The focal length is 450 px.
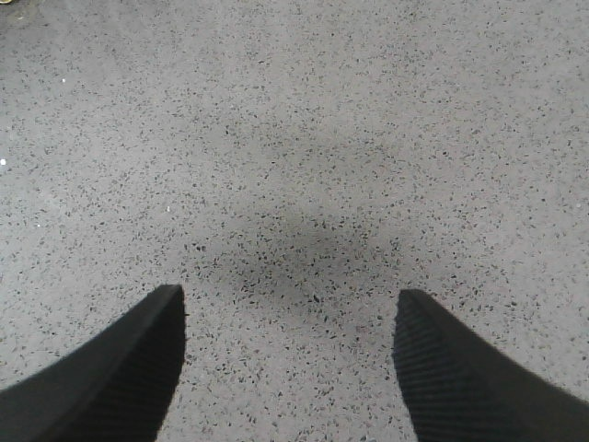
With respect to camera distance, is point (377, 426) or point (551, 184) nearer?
point (377, 426)

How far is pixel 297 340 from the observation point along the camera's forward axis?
276mm

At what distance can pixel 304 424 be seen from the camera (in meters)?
0.257

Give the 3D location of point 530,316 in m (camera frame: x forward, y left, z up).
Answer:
(0.272, -0.142, -0.063)

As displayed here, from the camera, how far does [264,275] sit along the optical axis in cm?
29.4

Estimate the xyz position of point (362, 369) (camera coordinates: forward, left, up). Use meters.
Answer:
(0.267, -0.041, -0.093)

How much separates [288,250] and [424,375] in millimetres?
205

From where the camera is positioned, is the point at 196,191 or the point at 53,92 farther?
the point at 53,92

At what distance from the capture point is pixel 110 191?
12.89 inches

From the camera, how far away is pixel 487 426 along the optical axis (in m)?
0.070

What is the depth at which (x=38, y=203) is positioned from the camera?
1.076ft

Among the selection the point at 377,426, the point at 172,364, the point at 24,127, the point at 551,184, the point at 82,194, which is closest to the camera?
the point at 172,364

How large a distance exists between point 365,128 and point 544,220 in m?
0.133

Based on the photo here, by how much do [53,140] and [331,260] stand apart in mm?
232

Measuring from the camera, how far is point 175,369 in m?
0.109

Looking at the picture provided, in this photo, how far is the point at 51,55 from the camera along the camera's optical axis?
0.386 m

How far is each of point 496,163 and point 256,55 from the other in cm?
20.2

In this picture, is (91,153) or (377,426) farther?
(91,153)

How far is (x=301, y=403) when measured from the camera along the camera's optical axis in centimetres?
26.2

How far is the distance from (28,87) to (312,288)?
0.286 meters

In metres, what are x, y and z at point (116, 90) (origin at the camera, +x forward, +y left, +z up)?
(0.365, 0.140, 0.096)

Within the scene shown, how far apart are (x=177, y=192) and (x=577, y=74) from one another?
0.309m

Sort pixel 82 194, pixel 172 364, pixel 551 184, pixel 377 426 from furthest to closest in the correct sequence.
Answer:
pixel 82 194 → pixel 551 184 → pixel 377 426 → pixel 172 364
